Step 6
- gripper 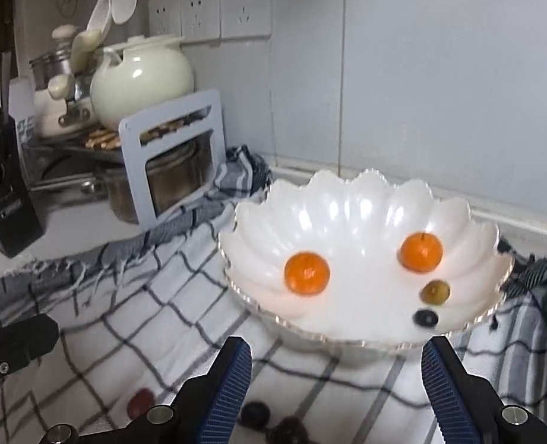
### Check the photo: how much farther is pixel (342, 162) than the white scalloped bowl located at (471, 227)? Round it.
about 14 cm

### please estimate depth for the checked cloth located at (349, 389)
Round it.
about 27 cm

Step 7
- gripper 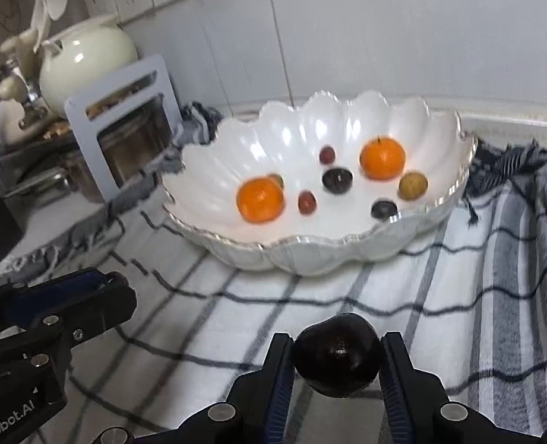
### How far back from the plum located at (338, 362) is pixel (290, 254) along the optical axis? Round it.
about 12 cm

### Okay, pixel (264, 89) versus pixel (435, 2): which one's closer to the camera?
pixel (435, 2)

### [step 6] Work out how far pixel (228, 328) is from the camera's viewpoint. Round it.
about 34 cm

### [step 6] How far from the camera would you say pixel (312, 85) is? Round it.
about 47 cm

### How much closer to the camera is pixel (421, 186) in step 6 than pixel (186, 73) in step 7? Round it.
10 cm

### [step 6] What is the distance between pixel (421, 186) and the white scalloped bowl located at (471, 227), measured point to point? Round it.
about 9 cm

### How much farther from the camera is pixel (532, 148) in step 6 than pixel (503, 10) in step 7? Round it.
6 cm

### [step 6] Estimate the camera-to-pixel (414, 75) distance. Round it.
about 39 cm

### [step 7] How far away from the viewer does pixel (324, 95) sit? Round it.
about 43 cm

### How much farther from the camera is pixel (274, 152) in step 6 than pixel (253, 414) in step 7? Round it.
48 cm

